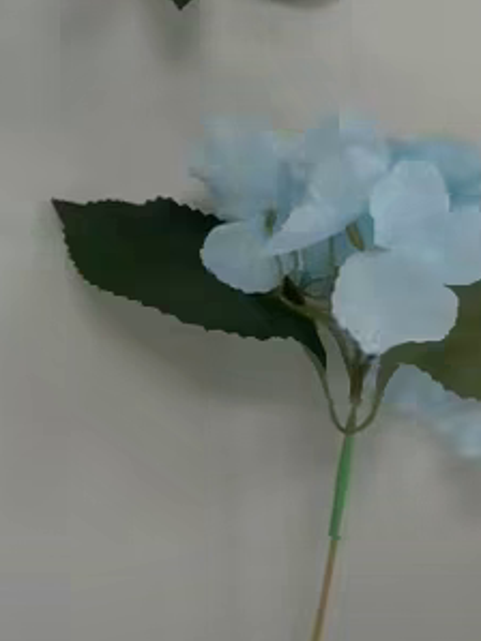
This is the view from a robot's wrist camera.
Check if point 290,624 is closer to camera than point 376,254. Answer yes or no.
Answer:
No.
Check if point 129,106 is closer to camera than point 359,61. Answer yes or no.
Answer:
Yes.
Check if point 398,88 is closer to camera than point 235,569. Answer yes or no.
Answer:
No.
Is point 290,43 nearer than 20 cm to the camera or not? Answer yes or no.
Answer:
No.
